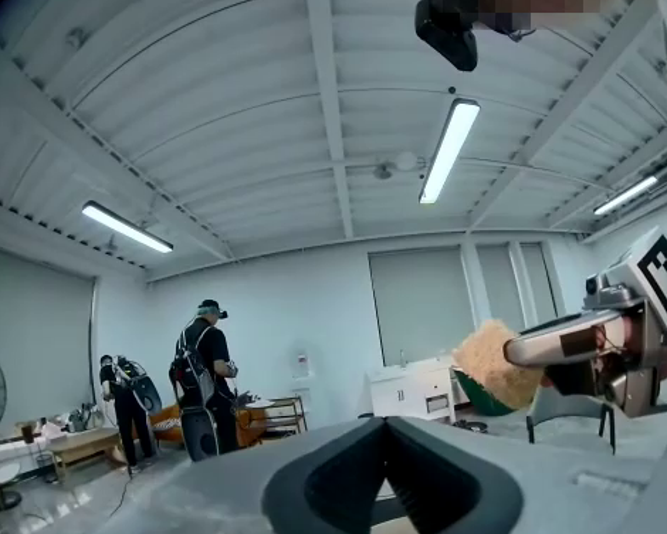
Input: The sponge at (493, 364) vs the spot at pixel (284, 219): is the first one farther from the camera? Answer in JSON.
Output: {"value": false}
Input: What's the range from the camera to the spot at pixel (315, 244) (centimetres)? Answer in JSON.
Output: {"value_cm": 314.8}
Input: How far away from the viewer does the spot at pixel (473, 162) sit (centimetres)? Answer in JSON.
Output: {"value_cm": 166.7}
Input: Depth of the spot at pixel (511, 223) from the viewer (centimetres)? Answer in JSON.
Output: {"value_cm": 275.2}
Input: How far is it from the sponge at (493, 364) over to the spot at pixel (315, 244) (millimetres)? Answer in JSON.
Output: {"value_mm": 3049}
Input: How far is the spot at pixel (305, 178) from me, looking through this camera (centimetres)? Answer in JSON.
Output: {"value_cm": 221.6}
